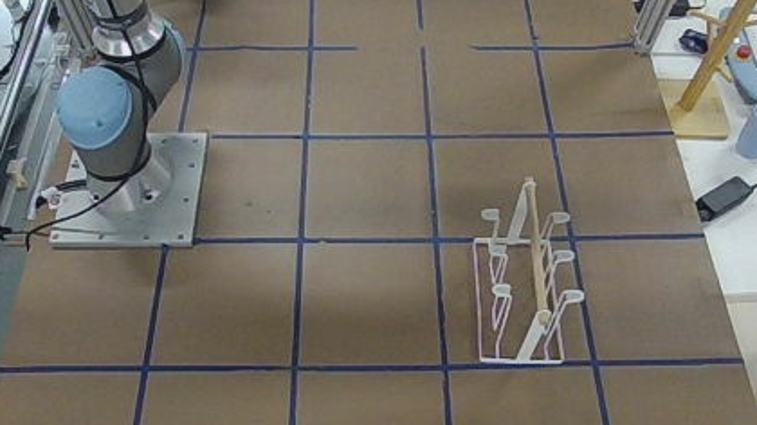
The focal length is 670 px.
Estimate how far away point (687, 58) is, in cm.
150.0
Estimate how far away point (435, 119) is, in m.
1.317
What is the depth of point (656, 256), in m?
1.157
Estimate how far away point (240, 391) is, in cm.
104.6
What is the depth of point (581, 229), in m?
1.187
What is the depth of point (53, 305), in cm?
111.9
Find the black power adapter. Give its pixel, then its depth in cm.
(736, 189), 130.4 cm
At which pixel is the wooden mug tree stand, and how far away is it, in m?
(696, 105), 1.410 m
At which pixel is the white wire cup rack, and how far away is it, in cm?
(521, 301), 111.5 cm
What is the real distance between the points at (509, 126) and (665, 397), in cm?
58.2
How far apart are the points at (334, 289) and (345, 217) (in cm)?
14.8
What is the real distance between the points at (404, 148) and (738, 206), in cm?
66.1
